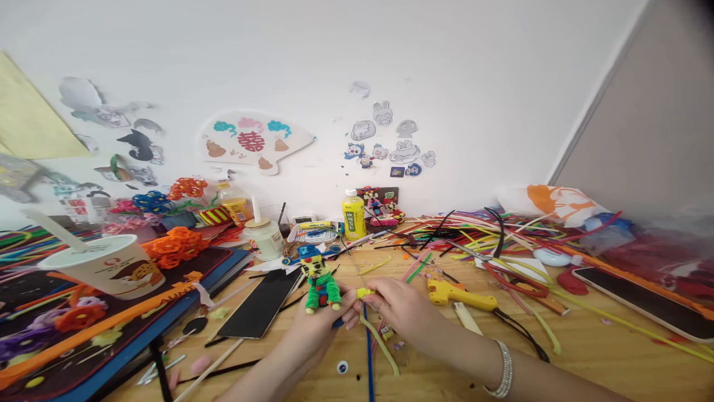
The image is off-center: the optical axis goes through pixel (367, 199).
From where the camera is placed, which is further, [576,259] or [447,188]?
[447,188]

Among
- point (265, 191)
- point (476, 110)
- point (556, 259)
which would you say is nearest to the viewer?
point (556, 259)

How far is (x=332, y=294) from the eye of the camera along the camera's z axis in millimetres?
211

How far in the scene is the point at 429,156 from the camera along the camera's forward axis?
54.8 cm

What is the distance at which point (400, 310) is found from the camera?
0.198 m

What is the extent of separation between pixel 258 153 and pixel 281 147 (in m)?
0.075

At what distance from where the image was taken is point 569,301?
322mm

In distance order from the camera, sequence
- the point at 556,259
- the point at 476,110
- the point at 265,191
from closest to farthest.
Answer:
the point at 556,259
the point at 476,110
the point at 265,191

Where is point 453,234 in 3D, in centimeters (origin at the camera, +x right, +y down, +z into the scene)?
(24.4, 13.1, 50.5)

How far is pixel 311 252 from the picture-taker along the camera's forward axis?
0.227 metres

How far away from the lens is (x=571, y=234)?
491 mm

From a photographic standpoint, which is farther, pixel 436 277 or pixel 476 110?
pixel 476 110

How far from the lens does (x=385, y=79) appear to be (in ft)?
1.420

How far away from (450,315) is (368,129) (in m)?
0.576

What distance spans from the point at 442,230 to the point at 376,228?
19.0cm

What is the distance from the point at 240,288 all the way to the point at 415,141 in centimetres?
64.8

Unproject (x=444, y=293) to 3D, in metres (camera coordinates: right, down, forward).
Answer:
(0.140, 0.225, 0.322)

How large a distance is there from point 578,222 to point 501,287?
0.290 metres

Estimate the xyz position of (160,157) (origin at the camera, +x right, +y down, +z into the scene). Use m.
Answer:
(-0.595, -0.162, 0.511)

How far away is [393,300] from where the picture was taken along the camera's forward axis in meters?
0.205

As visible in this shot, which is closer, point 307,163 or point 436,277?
point 436,277

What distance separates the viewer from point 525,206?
56.8cm

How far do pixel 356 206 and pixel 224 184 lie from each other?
0.419m
